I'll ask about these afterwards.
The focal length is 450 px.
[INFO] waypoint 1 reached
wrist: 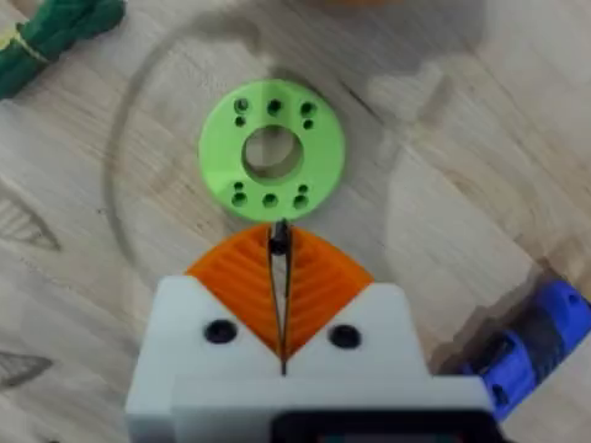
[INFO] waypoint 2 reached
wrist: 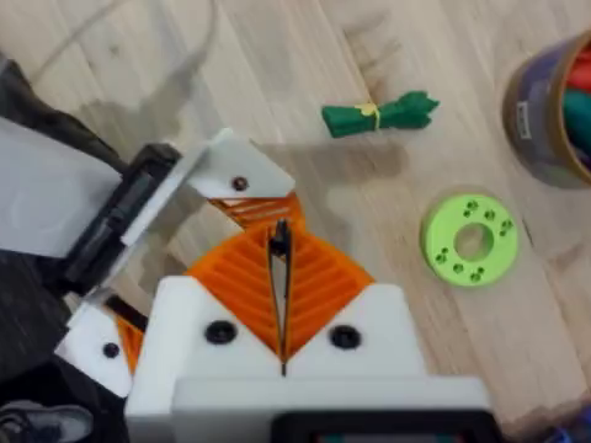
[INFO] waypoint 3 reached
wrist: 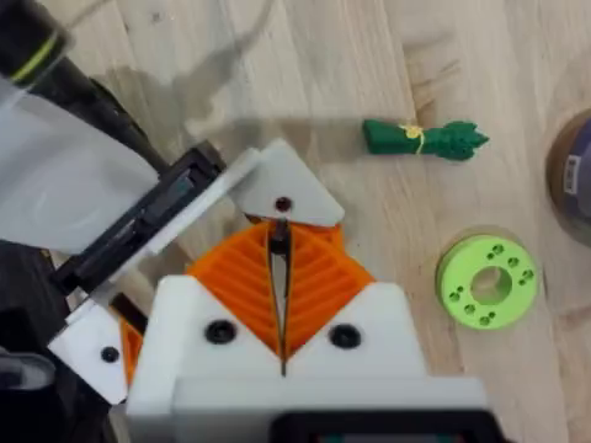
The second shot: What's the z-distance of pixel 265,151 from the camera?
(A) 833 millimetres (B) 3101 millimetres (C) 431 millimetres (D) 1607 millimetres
C
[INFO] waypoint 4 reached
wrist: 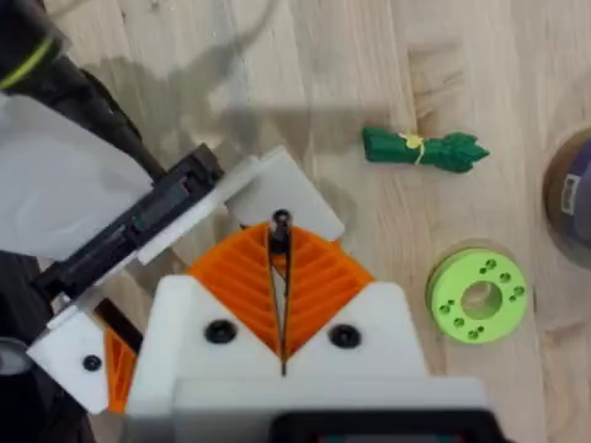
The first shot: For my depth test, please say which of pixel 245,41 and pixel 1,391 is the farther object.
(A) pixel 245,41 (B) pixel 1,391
B
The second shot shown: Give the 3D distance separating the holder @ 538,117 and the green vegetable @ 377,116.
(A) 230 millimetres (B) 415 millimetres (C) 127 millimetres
C
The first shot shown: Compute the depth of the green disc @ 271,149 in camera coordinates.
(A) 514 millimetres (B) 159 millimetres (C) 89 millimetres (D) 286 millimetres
D
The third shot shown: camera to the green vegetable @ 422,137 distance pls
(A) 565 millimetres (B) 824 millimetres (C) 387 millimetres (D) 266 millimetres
C
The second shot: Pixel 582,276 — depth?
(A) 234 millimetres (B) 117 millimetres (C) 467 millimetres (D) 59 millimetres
C
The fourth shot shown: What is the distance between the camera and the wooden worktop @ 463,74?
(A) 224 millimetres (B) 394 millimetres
B
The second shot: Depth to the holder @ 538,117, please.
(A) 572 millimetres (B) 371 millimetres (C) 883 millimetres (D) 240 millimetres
B
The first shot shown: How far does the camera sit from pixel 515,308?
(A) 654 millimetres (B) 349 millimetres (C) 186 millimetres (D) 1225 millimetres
B
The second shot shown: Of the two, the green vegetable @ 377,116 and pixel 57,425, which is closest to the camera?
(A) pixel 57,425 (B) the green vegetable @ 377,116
B
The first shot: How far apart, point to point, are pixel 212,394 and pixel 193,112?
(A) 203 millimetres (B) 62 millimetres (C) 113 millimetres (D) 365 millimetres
A
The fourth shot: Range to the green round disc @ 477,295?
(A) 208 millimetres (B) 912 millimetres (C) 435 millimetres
C
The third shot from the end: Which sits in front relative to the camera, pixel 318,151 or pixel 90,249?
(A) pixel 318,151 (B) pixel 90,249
B
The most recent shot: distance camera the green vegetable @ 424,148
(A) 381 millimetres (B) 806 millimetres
A
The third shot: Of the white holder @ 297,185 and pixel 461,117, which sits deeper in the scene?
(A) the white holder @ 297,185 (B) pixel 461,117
B
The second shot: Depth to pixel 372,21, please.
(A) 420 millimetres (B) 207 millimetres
A
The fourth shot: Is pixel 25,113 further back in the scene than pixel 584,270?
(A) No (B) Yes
A
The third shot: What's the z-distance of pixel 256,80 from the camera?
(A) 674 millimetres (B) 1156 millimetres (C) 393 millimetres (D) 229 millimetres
C
